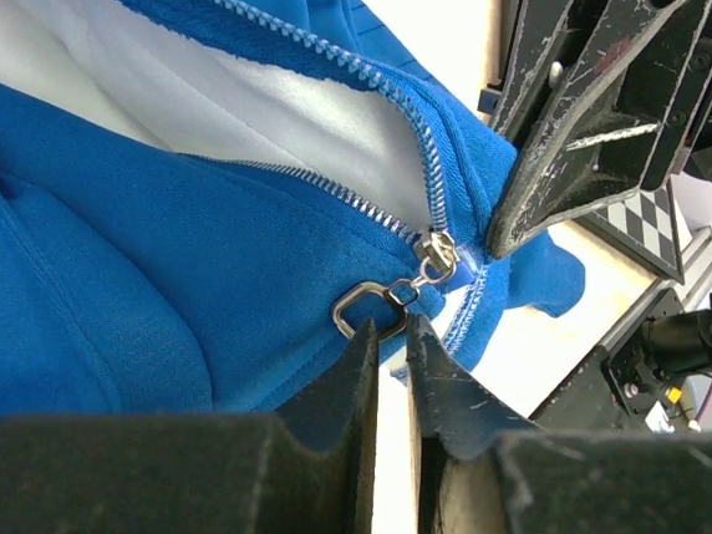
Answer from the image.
please estimate depth for pixel (662, 67)
[A] 4 inches
[B] 6 inches

B

How far away does pixel (512, 341) sit from the point where this was shot?
[A] 17 inches
[B] 35 inches

A

Depth reading at pixel (481, 3)?
[A] 36 inches
[B] 21 inches
[C] 12 inches
[D] 7 inches

B

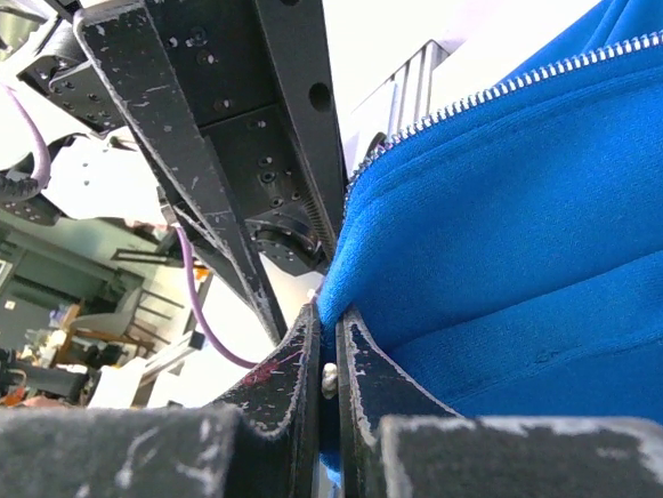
please estimate depth for pixel (46, 256)
[A] 80 inches
[B] 186 inches
[C] 122 inches

B

How far away does pixel (179, 398) sit from the point where this was shot?
[A] 15 inches
[B] 32 inches

B

Depth reading at pixel (158, 315)?
[A] 292 inches
[B] 177 inches

B

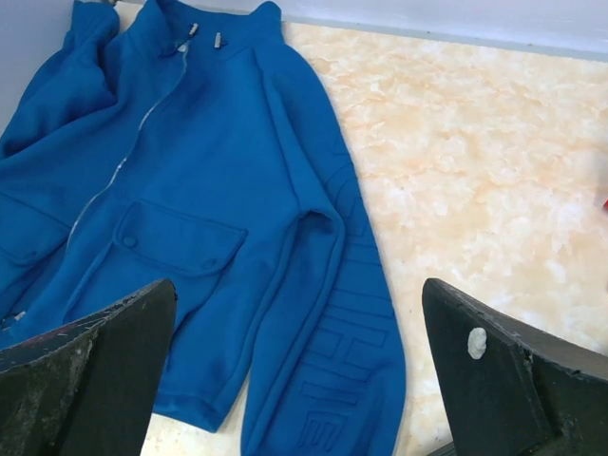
please estimate depth for pixel (47, 85)
[A] 23 inches
[B] 69 inches
[C] 13 inches
[D] 40 inches

A

How far away does pixel (479, 243) sit from the point where this was shot?
[A] 33 inches
[B] 17 inches

B

Depth reading at pixel (85, 418)?
[A] 6 inches
[B] 3 inches
[C] 1 inch
[D] 2 inches

B

